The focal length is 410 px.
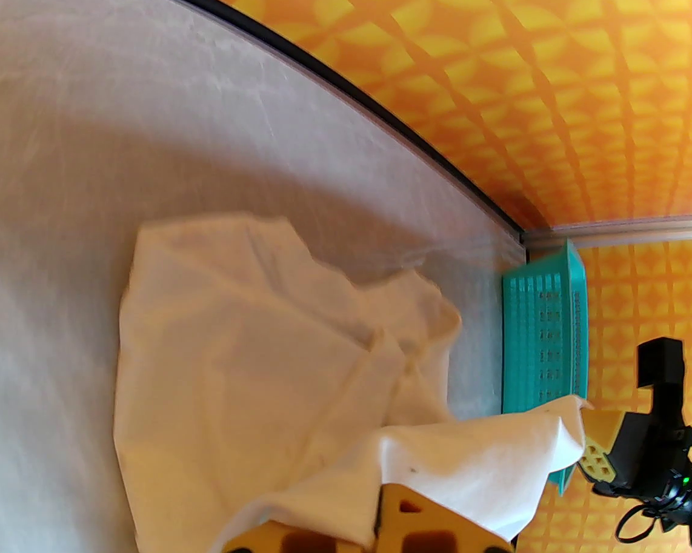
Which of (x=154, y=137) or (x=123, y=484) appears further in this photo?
(x=154, y=137)

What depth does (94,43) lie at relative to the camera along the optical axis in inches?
5.37

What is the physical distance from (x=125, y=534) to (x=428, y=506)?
0.15 m

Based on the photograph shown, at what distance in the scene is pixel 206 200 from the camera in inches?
7.54

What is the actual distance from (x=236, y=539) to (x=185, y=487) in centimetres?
12.7

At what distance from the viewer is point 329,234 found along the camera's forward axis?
265 mm

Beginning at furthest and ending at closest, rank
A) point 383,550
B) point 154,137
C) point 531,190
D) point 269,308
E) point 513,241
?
point 513,241 > point 531,190 > point 269,308 > point 154,137 > point 383,550

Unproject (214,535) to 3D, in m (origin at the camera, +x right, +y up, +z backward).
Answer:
(-0.069, -0.133, -0.168)

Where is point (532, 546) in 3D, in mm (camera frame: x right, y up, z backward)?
(378, -547, -615)

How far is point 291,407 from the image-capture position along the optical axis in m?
0.22

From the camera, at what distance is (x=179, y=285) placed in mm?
176

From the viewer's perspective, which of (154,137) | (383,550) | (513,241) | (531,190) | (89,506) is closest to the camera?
(383,550)

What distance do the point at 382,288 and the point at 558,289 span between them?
297 millimetres

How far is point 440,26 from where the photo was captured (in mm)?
231

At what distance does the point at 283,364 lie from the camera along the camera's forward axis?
0.22 m

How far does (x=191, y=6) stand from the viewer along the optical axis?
18.0 centimetres

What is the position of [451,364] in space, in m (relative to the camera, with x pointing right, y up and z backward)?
(0.106, -0.088, -0.395)

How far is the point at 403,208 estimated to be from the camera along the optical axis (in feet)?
1.11

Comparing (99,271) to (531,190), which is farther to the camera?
(531,190)

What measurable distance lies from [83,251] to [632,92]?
0.41 meters

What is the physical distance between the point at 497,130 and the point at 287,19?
23.9 cm

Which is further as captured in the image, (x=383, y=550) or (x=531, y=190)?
(x=531, y=190)

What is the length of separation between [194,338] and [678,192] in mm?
641
